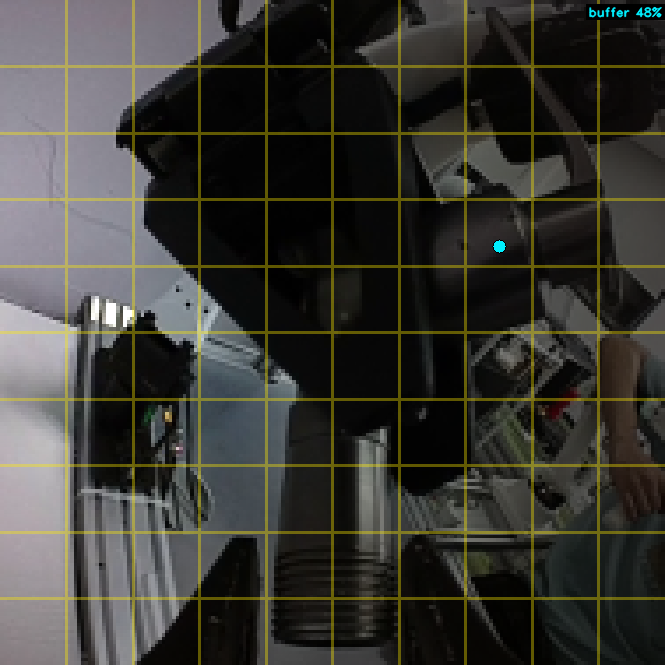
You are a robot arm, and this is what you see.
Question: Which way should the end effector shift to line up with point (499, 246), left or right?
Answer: In the photo, point (499, 246) is found to the right of the gripper.

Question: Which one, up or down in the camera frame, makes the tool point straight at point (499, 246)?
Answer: In image space, the end effector points at point (499, 246) after moving up.

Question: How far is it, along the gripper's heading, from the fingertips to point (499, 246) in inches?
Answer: Ignoring sideways offset, point (499, 246) is ahead of the fingertips along the approach axis by 0.8 inches.

